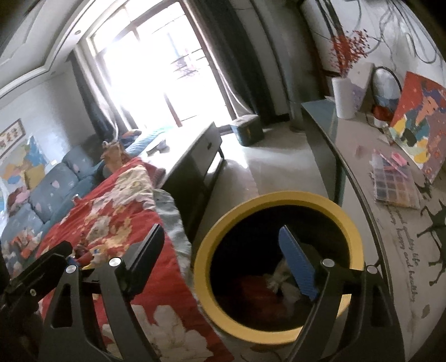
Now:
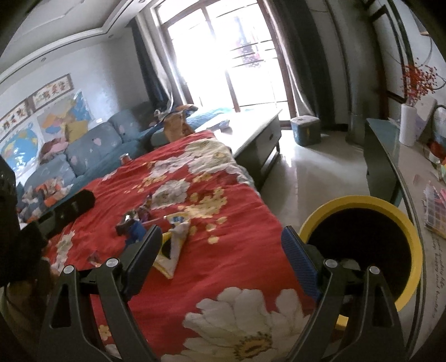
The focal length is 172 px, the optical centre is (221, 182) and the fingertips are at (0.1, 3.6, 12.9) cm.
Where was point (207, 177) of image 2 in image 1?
[122, 209]
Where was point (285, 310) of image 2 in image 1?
[162, 324]
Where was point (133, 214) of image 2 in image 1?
[71, 252]
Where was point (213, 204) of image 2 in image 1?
[124, 234]
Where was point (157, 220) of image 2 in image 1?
[86, 254]
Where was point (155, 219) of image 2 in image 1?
[85, 253]
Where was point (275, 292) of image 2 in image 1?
[152, 307]
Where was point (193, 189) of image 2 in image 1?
[112, 222]
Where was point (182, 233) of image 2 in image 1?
[100, 263]
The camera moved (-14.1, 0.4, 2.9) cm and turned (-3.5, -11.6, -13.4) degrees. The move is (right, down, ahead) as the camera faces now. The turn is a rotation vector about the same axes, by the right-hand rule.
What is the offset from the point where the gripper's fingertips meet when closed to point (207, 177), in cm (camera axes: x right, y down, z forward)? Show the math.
Match in image 1: (122, 209)
Lens distortion: too large to triangulate
Estimated depth ~ 38.3 cm
Right of the camera = (x - centre x) * depth / focal length = (207 - 221) * 38.3 / 172 = -3.1 cm
Down from the camera = (y - centre y) * depth / focal length = (177 - 182) * 38.3 / 172 = -1.1 cm
Offset = (right, down, depth) - fingertips = (-3.1, -1.1, 38.3) - (0.1, 3.6, 12.9) = (-3.2, -4.7, 25.4) cm
Would the fingertips close on that exact spot? no
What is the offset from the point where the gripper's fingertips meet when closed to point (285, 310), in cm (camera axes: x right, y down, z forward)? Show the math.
Match in image 1: (162, 324)
Lens distortion: too large to triangulate
Estimated depth ~ 13.4 cm
Right of the camera ~ 6.7 cm
Down from the camera ~ 13.5 cm
Offset = (right, down, depth) - fingertips = (6.7, 13.5, 13.4) - (0.1, 3.6, 12.9) = (6.6, 9.9, 0.5) cm
Would the fingertips close on that exact spot? no
